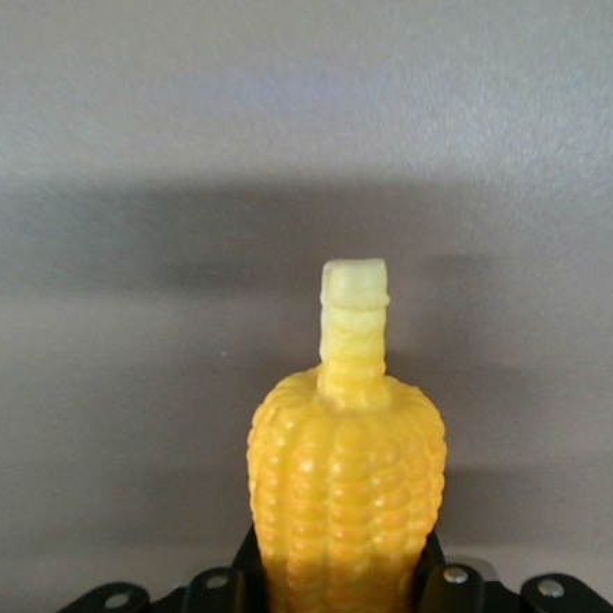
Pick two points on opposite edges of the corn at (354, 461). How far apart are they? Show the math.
Actual size ~ 4.7 cm
Endpoints: (248, 461), (444, 461)
Apparent size = 444 - 248 = 196 px
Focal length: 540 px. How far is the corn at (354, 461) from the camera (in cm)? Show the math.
Depth = focal length * actual size / apparent size = 540 * 4.7 / 196 = 12.9 cm
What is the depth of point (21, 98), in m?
0.136
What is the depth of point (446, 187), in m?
0.140
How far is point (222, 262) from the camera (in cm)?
14.7
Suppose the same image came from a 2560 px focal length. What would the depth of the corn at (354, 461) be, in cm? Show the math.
Depth = focal length * actual size / apparent size = 2560 * 4.7 / 196 = 61.4 cm
